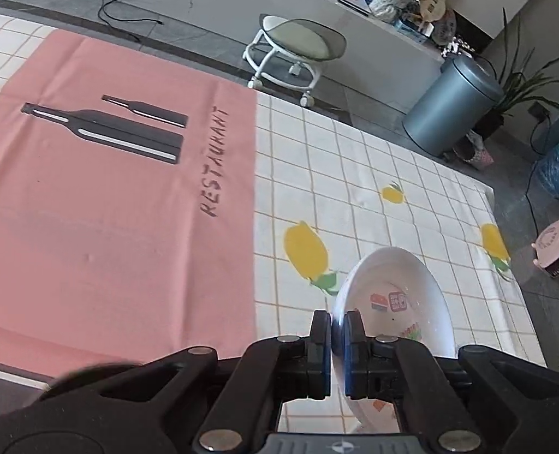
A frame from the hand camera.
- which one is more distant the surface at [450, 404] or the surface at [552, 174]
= surface at [552, 174]
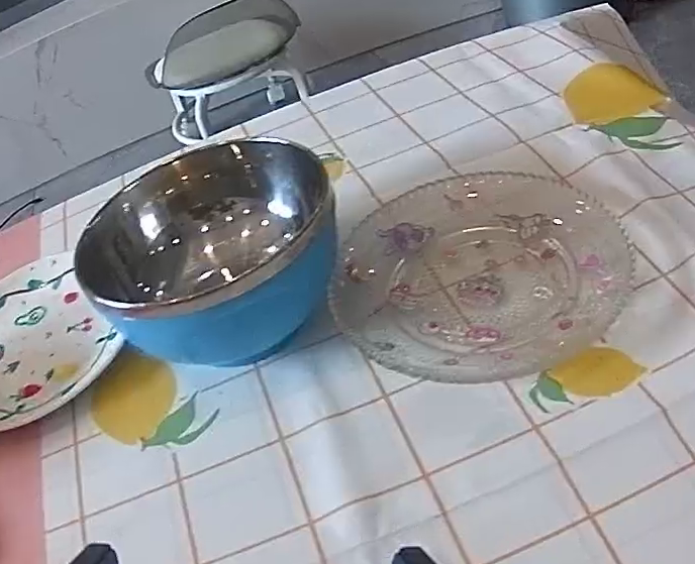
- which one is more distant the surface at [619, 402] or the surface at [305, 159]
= surface at [305, 159]
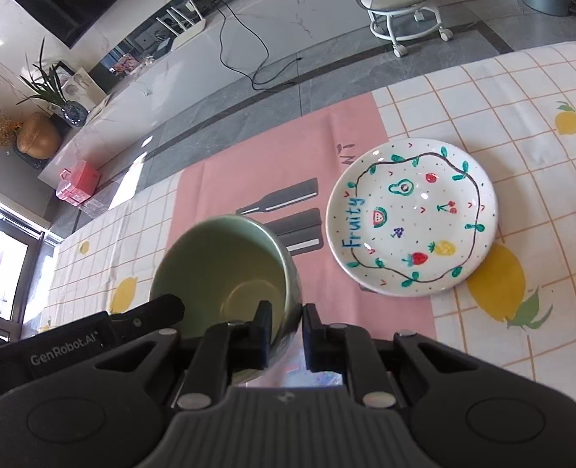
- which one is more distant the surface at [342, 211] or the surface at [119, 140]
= surface at [119, 140]
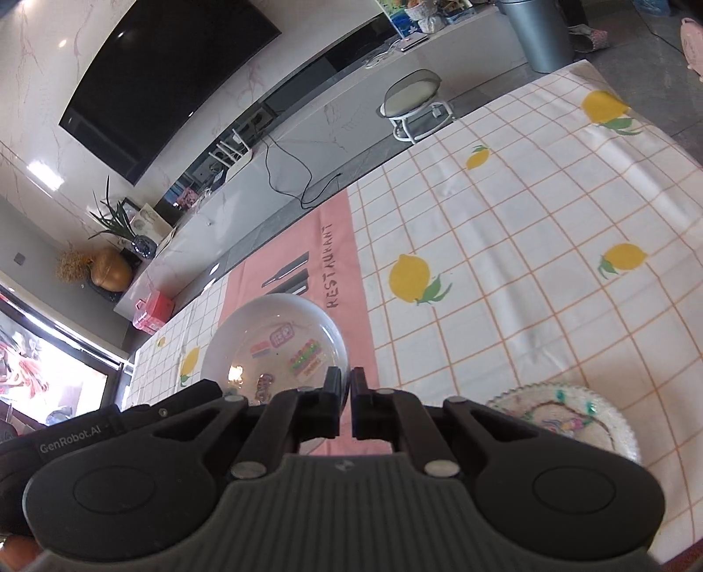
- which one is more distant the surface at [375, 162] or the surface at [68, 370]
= surface at [68, 370]
